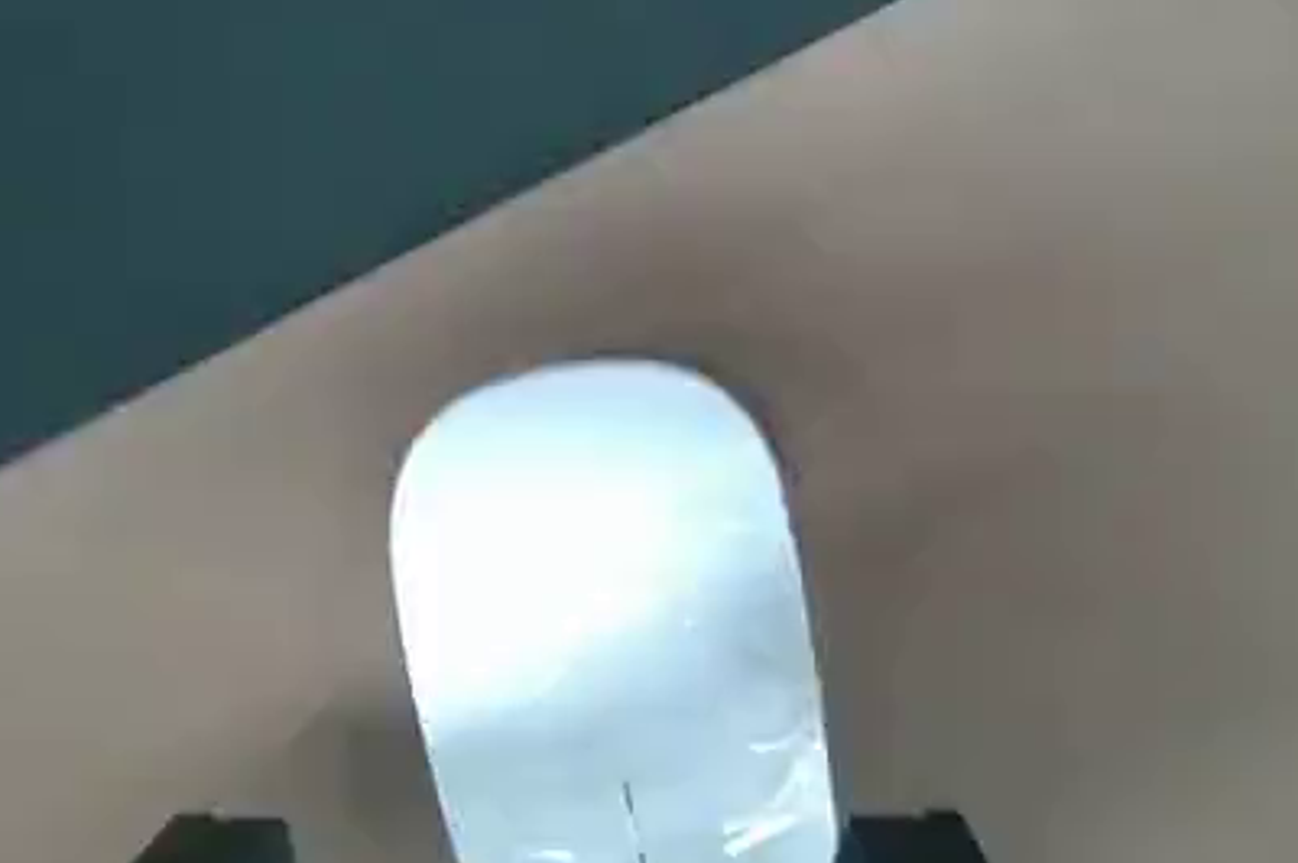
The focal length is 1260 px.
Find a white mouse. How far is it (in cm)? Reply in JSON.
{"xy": [598, 585], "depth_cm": 17.5}
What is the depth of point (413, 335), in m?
0.187
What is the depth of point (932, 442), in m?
0.185
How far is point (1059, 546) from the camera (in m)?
0.188
